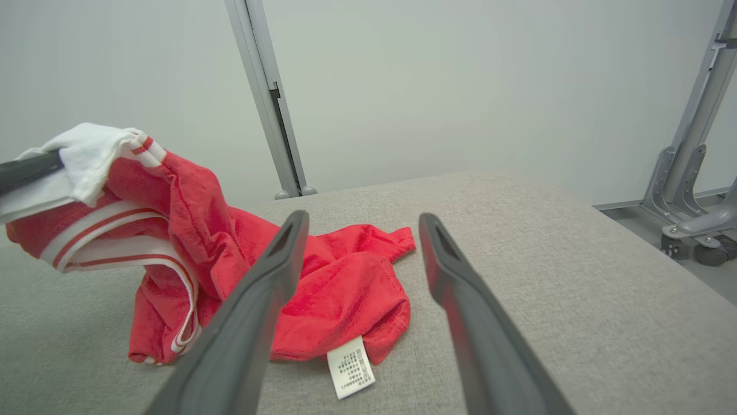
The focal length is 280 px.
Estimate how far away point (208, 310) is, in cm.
21.7
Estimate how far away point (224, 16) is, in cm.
53.8
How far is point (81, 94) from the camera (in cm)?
58.3
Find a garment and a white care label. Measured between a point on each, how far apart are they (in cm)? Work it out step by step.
Garment: at (154, 197), depth ≈ 18.0 cm
White care label: at (352, 373), depth ≈ 17.7 cm
Offset across the image ≈ 17.0 cm
Depth offset = 18.0 - 17.7 = 0.3 cm
Distance = sqrt(offset across the image^2 + depth offset^2) = sqrt(17.0^2 + 0.3^2) = 17.0 cm
